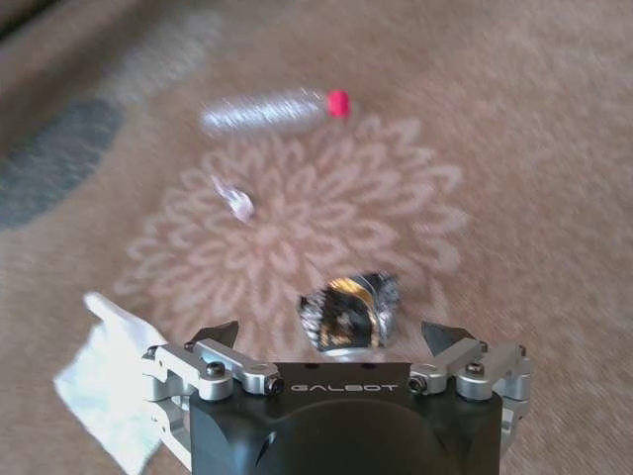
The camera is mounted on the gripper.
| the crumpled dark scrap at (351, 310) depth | 0.333 m |
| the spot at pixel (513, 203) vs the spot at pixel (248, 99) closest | the spot at pixel (513, 203) |
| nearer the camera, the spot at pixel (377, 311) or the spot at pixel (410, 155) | the spot at pixel (377, 311) |
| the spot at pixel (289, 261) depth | 0.439 m |
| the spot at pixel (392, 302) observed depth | 0.333 m |
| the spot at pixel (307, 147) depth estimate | 0.531 m |
